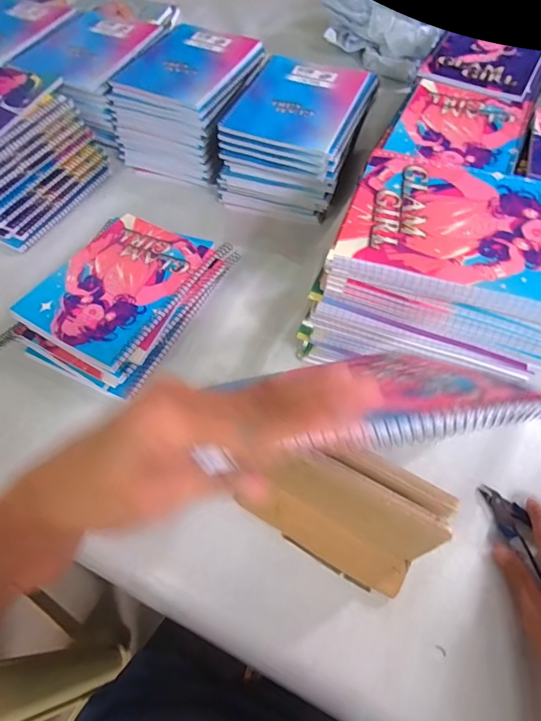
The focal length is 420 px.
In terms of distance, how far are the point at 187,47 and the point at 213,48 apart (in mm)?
40

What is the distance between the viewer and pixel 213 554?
1.240 ft

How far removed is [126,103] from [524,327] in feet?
2.035

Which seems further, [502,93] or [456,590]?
[502,93]

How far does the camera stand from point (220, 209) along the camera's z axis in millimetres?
638

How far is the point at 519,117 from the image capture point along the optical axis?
0.536 meters

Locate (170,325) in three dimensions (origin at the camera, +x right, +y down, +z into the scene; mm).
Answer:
(-116, -41, 484)

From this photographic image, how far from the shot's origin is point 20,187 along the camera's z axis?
0.566 meters

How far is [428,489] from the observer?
30.2cm

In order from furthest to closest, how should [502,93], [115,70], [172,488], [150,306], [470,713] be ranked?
[115,70]
[502,93]
[150,306]
[470,713]
[172,488]

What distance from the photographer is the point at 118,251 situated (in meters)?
0.526

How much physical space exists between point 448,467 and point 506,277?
201 millimetres

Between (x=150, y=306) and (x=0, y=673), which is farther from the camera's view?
(x=0, y=673)

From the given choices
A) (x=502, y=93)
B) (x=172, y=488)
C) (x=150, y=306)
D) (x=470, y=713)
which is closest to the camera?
(x=172, y=488)

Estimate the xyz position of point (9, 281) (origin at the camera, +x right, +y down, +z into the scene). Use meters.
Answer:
(-0.352, -0.106, 0.563)

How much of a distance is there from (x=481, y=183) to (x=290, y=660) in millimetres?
438

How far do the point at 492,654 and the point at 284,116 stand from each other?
0.625m

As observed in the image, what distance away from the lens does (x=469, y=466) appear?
0.422m

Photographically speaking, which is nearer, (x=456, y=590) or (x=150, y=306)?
(x=456, y=590)

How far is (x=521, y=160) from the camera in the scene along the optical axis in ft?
1.638

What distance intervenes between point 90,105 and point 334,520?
26.24 inches

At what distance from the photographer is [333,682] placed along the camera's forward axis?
33.4cm

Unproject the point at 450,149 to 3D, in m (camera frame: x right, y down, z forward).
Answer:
(0.218, -0.257, 0.507)
